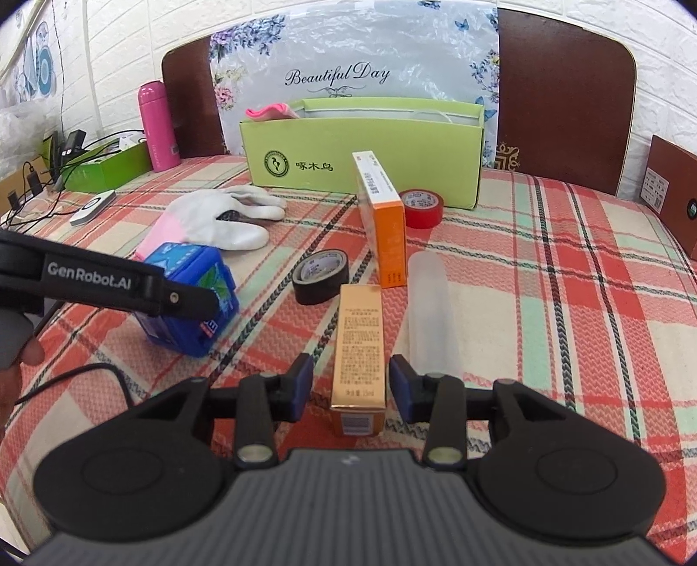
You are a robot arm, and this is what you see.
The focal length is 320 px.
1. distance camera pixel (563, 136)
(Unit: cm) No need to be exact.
35 cm
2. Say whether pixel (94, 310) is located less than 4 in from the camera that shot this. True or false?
false
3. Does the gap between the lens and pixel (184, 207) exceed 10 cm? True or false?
true
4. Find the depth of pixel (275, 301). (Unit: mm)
227 mm
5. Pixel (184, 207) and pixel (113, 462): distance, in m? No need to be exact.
0.29 m
